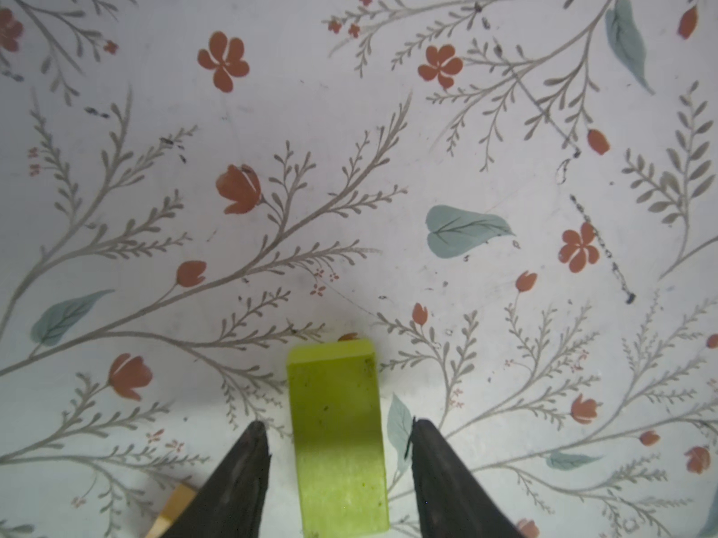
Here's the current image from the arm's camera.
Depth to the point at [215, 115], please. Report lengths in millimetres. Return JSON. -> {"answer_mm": 101}
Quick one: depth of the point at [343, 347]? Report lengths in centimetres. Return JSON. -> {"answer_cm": 10.4}
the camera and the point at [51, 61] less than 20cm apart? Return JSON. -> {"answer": true}
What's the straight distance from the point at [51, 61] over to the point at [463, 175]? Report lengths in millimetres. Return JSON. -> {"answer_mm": 144}
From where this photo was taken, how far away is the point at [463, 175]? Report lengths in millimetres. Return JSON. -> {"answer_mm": 112}
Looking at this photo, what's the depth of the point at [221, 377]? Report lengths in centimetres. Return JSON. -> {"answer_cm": 10.9}
